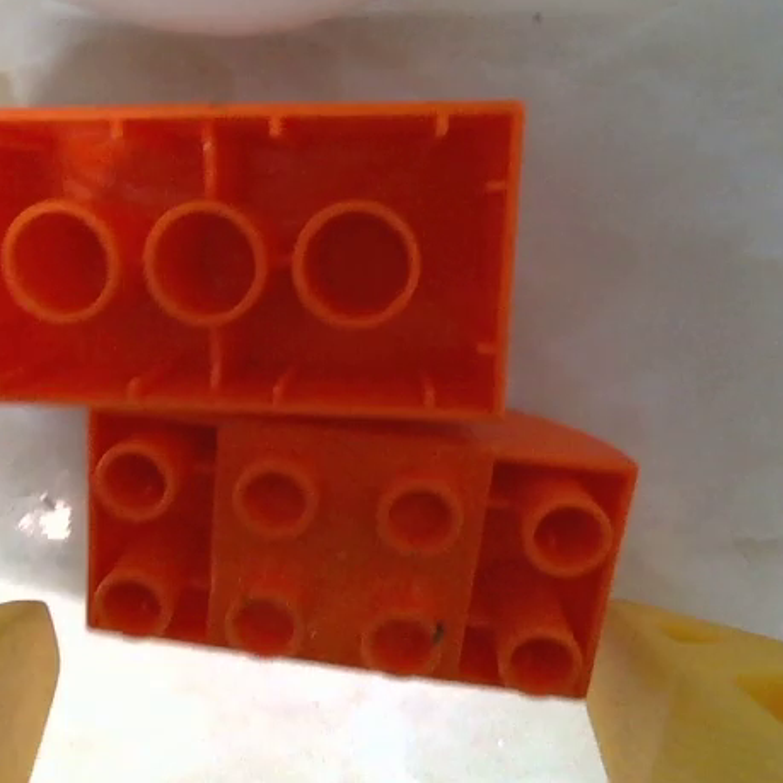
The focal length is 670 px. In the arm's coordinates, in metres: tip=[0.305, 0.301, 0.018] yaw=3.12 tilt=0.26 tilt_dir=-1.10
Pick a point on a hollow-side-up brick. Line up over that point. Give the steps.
Hollow-side-up brick: at (212, 256)
Spot straight below the gripper: (318, 634)
Gap right in the picture: about -0.011 m
Gap up in the picture: about 0.052 m
Picture right, in the arm's axes = (cos(yaw), sin(yaw)) = (cos(3.12), sin(3.12)) = (-1.000, 0.022)
Picture up, in the arm's axes = (-sin(yaw), cos(yaw)) = (-0.022, -1.000)
Move = gap right * picture right + gap up * picture up = -0.011 * (-1.000, 0.022) + 0.052 * (-0.022, -1.000) = (0.010, -0.052) m
New position = tip + move = (0.305, 0.301) + (0.010, -0.052) = (0.315, 0.249) m
Distance to move = sqrt(0.010^2 + (-0.052)^2) = 0.053 m
Already lined up (within 0.02 m)? 0.053 >= 0.02, so no
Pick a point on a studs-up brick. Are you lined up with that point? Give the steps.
Studs-up brick: at (357, 553)
Spot straight below the gripper: (318, 634)
Gap right in the picture: about 0.007 m
Gap up in the picture: about 0.018 m
Picture right, in the arm's axes = (cos(yaw), sin(yaw)) = (cos(3.12), sin(3.12)) = (-1.000, 0.022)
Picture up, in the arm's axes = (-sin(yaw), cos(yaw)) = (-0.022, -1.000)
Move = gap right * picture right + gap up * picture up = 0.007 * (-1.000, 0.022) + 0.018 * (-0.022, -1.000) = (-0.007, -0.018) m
New position = tip + move = (0.305, 0.301) + (-0.007, -0.018) = (0.298, 0.283) m
Distance to move = sqrt((-0.007)^2 + (-0.018)^2) = 0.019 m
Lined up (within 0.02 m)? 0.019 < 0.02, so yes
